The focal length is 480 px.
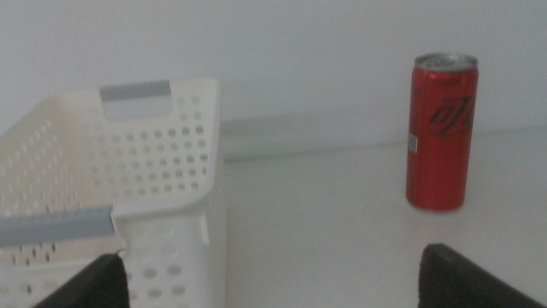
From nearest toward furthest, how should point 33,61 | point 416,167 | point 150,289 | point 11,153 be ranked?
point 150,289, point 11,153, point 416,167, point 33,61

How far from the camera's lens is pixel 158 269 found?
0.952 feet

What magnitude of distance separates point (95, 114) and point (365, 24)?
1.106ft

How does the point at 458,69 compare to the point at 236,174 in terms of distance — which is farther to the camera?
the point at 236,174

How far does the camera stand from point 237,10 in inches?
22.60

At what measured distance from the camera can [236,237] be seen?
1.598 feet

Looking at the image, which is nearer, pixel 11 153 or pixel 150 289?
pixel 150 289

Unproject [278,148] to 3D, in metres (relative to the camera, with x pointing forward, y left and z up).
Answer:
(0.661, -0.007, 0.008)

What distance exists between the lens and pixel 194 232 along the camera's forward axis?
28.5cm

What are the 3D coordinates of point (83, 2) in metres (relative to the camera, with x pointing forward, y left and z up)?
(0.552, 0.219, 0.175)

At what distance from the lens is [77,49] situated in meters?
0.572

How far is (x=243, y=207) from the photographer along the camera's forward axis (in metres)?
0.539

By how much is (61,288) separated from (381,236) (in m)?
0.405

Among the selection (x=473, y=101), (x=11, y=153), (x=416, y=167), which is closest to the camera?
(x=11, y=153)

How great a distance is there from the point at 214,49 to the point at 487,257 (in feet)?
1.244

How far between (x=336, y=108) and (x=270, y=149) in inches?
4.12

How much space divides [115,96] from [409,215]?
33.1cm

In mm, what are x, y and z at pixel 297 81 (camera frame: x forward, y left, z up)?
(621, -31, 94)

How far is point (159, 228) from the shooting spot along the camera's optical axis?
278 mm

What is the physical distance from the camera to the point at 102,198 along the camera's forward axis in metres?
0.545

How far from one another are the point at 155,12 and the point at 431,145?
0.346 meters

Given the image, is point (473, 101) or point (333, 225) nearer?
point (473, 101)

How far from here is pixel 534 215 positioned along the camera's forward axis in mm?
476
